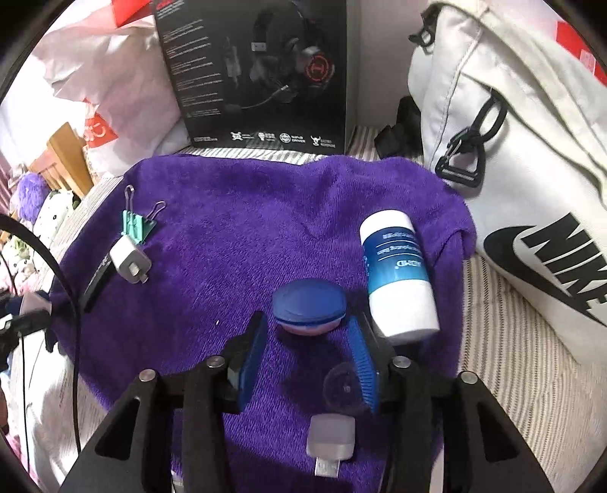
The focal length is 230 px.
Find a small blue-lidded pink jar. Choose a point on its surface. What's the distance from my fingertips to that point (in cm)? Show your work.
Where the fingertips would meet: pixel (310, 322), depth ≈ 12.9 cm
Small blue-lidded pink jar: pixel (309, 309), depth ≈ 10.6 cm
Ahead = object depth − fingertip depth = 10.6 − 12.9 = -2.3 cm
Right of the fingertips ≈ -0.1 cm
Down from the fingertips ≈ -1.3 cm
Distance = √(ahead² + right² + down²) = √((-2.3)² + (-0.1)² + (-1.3)²) = 2.6 cm
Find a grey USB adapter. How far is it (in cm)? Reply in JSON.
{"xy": [331, 444], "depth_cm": 8.1}
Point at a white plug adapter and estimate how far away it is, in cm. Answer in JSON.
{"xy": [131, 260], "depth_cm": 14.4}
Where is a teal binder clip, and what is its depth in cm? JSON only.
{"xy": [137, 224], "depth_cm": 17.6}
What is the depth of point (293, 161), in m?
0.234
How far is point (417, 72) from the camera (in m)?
0.147
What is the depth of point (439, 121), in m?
0.119
